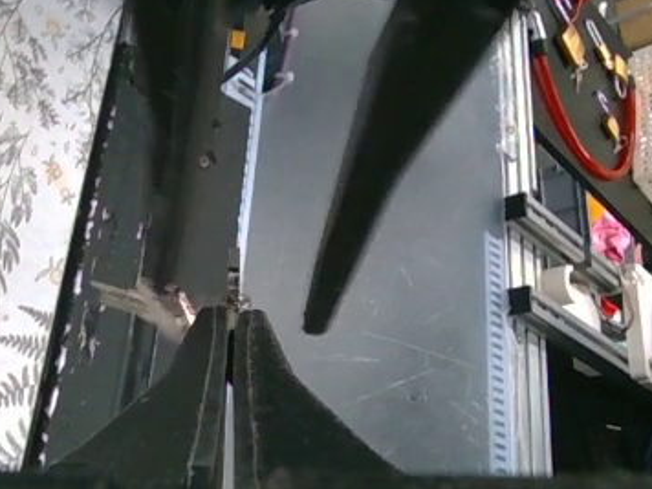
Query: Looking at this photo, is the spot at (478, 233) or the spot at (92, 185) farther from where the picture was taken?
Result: spot at (478, 233)
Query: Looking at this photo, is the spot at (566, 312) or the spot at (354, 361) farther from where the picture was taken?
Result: spot at (566, 312)
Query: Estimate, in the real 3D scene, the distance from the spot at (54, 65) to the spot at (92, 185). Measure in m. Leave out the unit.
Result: 0.079
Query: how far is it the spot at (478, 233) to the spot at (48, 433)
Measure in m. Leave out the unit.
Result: 0.540
